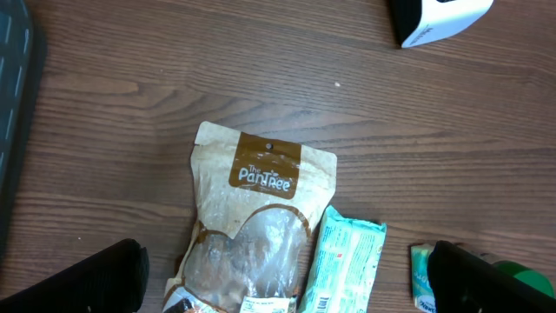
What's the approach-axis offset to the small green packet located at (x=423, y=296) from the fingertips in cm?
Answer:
Approx. 15.1 cm
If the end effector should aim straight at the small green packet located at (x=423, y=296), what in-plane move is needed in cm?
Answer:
Right 16.8 cm, down 21.6 cm
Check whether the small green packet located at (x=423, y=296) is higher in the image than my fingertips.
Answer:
No
